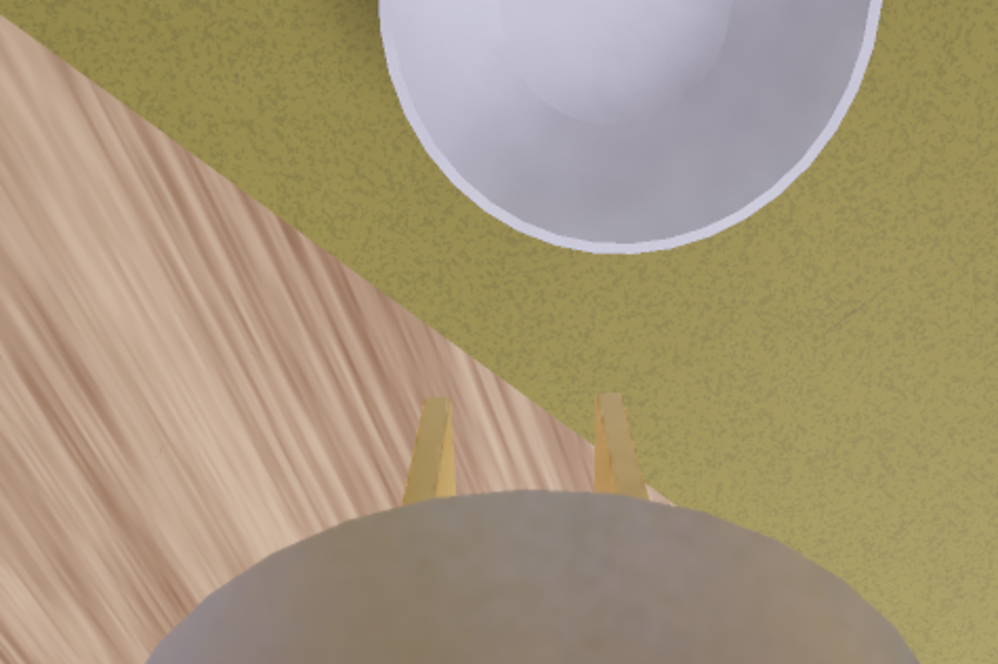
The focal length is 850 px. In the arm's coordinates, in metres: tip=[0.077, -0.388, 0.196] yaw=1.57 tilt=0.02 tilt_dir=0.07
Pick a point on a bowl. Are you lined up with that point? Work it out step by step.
Bowl: pixel (627, 72)
Where the gripper would land: (518, 195)
Offset right in the image ~ 0.033 m
Offset up in the image ~ 0.037 m
Image right, in the arm's axes = (cos(yaw), sin(yaw)) = (cos(1.57), sin(1.57)) = (0.001, 1.000)
Image up, in the arm's axes = (-sin(yaw), cos(yaw)) = (-1.000, 0.001)
Move = offset right * image right + offset up * image up = 0.033 * (0.001, 1.000) + 0.037 * (-1.000, 0.001) = (-0.037, 0.033) m
Goal = tip + move = (0.077, -0.388) + (-0.037, 0.033) = (0.040, -0.355) m
Distance to move = sqrt((-0.037)**2 + 0.033**2) = 0.050 m
Lined up (within 0.02 m)? 0.050 >= 0.02, so no
